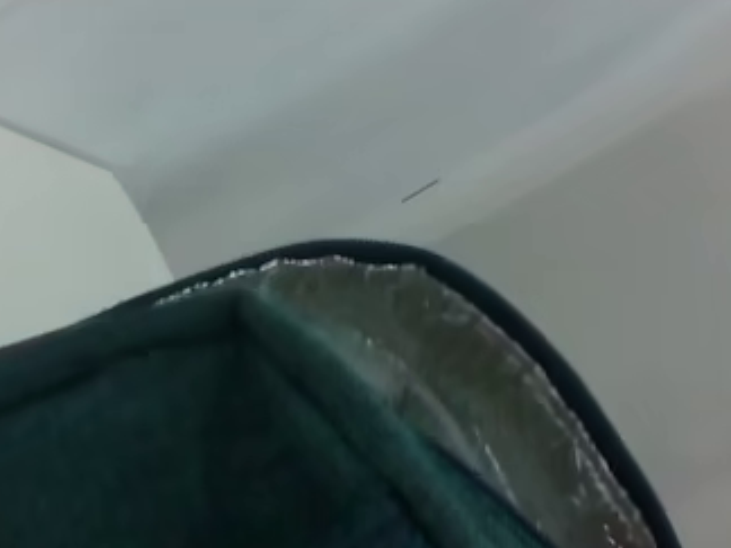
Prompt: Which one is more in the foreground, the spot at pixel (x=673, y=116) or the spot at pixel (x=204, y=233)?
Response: spot at pixel (x=204, y=233)

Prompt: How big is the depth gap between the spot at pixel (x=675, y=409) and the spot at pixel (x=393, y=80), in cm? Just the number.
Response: 49.7

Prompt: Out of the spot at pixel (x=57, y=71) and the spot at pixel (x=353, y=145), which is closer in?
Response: spot at pixel (x=57, y=71)

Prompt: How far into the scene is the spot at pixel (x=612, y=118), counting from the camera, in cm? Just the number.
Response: 132.3

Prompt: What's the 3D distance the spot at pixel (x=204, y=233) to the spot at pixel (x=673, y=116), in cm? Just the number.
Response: 57.9

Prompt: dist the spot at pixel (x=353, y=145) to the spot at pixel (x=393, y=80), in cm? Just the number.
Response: 10.0

